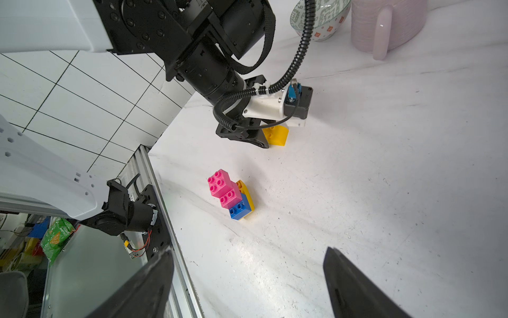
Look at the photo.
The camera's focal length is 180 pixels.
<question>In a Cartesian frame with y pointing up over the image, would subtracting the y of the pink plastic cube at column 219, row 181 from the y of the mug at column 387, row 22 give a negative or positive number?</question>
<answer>positive</answer>
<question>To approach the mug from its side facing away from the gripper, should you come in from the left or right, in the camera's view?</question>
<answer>right</answer>
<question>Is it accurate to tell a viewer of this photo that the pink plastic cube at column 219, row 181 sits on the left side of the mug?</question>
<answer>yes</answer>
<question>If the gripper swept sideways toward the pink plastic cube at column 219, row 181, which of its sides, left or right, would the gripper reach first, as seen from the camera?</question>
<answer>right</answer>
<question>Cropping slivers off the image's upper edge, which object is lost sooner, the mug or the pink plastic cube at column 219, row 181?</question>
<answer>the mug</answer>
